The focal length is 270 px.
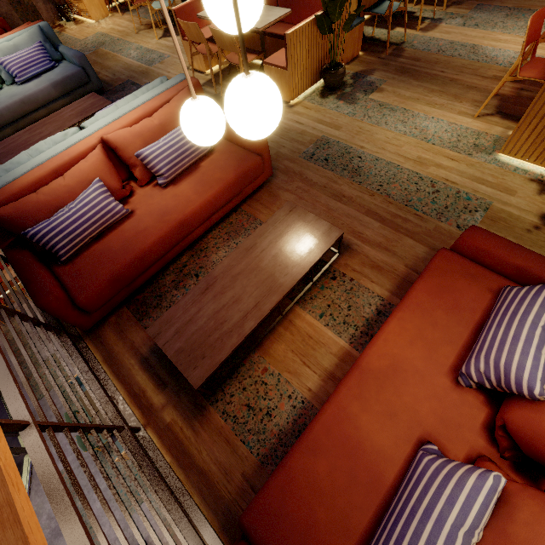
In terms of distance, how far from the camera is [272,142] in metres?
3.49

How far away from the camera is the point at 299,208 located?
7.95ft

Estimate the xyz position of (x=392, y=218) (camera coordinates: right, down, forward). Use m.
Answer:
(1.16, -0.52, 2.64)

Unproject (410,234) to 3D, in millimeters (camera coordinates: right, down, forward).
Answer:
(1272, -350, 2520)

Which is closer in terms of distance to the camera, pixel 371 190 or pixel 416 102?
pixel 371 190

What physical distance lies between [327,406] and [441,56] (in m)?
5.21

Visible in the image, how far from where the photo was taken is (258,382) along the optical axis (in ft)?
6.61

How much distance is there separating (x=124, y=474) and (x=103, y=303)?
250 inches

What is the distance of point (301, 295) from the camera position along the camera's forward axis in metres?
2.31

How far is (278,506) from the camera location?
128 cm

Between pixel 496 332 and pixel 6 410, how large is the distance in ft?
34.6

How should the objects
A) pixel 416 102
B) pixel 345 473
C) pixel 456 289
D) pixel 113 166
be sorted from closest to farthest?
pixel 345 473
pixel 456 289
pixel 113 166
pixel 416 102

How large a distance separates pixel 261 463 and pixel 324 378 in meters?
0.68

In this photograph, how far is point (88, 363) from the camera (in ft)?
7.41

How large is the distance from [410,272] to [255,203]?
5.49 feet

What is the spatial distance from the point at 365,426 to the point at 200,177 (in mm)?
2365

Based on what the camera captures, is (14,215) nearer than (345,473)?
No

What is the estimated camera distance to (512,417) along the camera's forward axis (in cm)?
122

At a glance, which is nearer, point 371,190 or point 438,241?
point 438,241

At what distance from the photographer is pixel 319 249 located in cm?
217

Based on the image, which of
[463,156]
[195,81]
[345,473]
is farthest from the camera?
[463,156]

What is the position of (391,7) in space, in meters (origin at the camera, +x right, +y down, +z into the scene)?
(1.69, -3.78, 3.88)

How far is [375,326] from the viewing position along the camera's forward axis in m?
2.12
